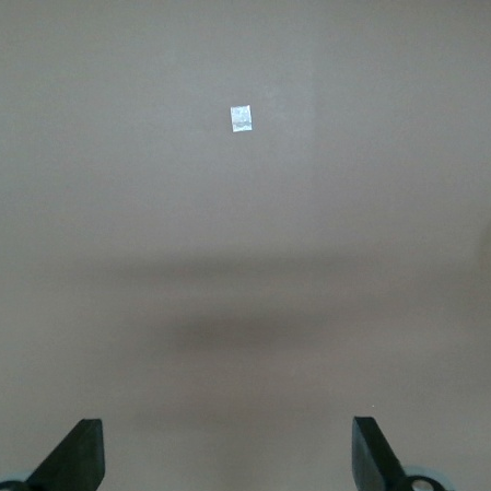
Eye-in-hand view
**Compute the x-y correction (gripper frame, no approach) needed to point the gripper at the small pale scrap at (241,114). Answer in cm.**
0.7 centimeters left and 21.8 centimeters up

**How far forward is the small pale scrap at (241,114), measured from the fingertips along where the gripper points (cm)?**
Approx. 37.8 centimeters

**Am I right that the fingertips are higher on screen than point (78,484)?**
Yes

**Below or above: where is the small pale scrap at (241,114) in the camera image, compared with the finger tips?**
Above

